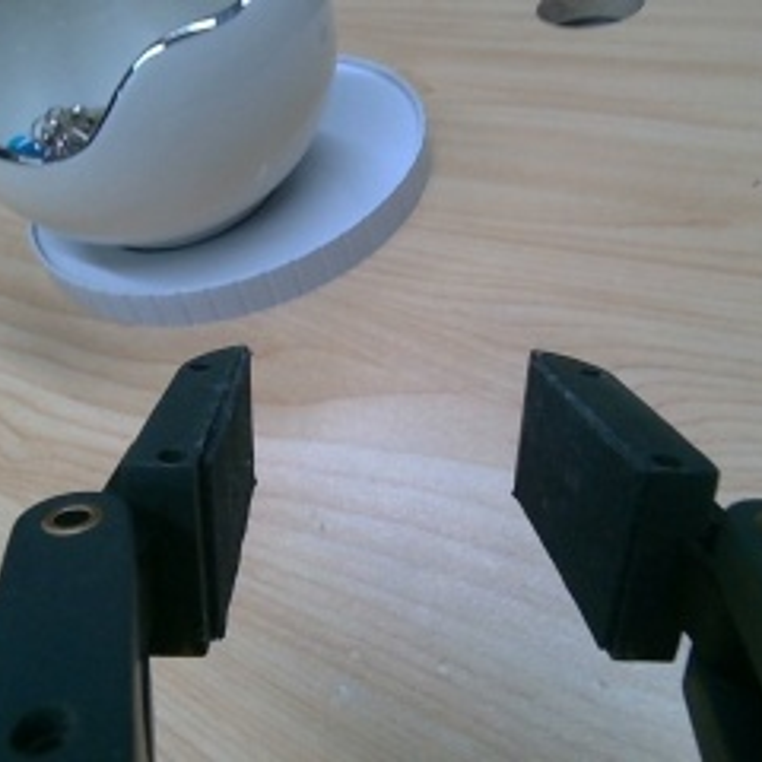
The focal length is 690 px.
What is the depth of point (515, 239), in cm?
23.6
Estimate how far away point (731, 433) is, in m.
0.175
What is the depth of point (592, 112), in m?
0.276
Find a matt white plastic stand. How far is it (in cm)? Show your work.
Location: (350, 195)
Edges: (84, 306), (424, 120)
Apparent size = sqrt((424 - 84)^2 + (306 - 120)^2) = 388 px
Actual size ≈ 14.8 cm
Distance = focal length * actual size / apparent size = 690 * 14.8 / 388 = 26.3 cm
